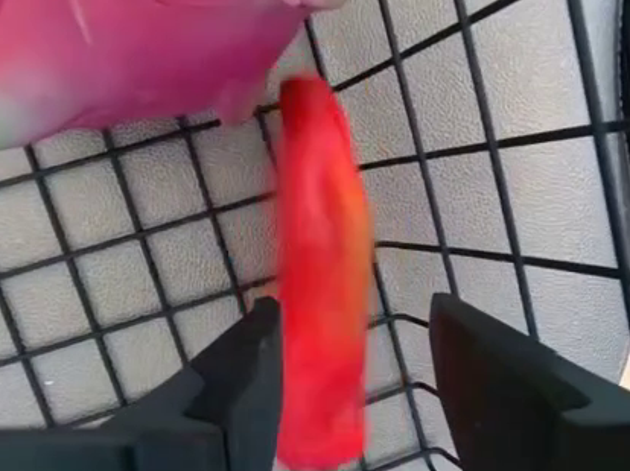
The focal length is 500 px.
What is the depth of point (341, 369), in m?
0.150
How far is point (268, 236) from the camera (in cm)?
17.5
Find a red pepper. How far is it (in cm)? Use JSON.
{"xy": [323, 204], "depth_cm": 14.1}
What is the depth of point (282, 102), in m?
0.149
